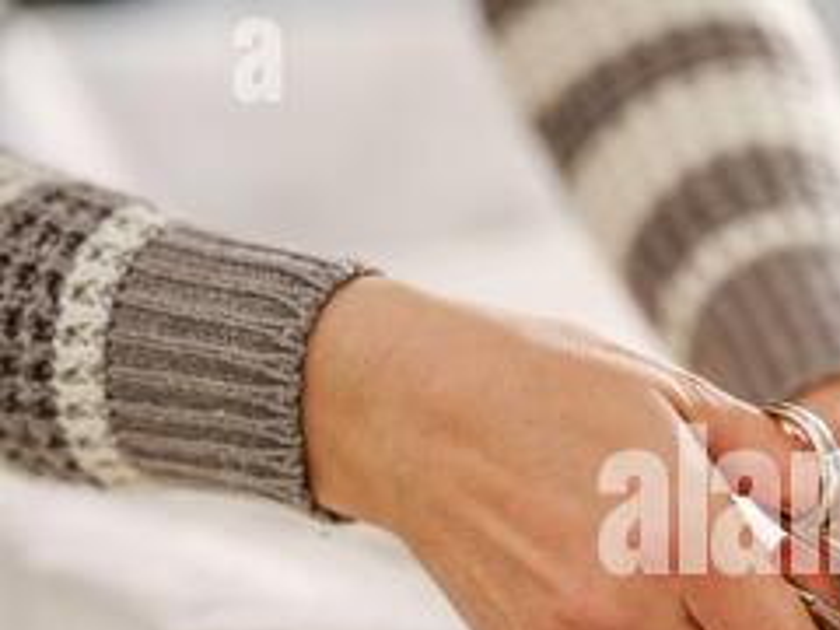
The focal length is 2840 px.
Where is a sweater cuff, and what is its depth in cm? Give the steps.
Pixel: (215, 362)
Edge pixels: (215, 236), (215, 484)
Size in the image = 484 − 236 = 248 px
Actual size ≈ 8.4 cm
Distance from the camera = focal length × actual size / size in the image = 2840 × 8.4 / 248 = 96.2 cm
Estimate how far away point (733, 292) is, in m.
1.249
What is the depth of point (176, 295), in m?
0.965
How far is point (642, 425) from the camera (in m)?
0.857
